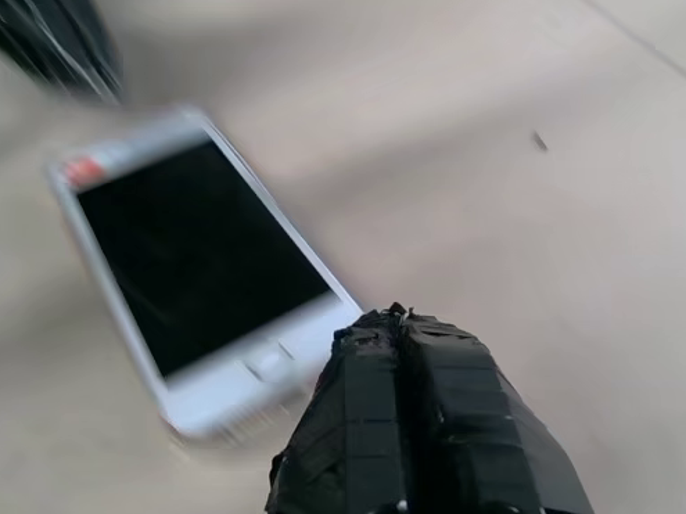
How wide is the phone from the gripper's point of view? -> About 6.0 centimetres
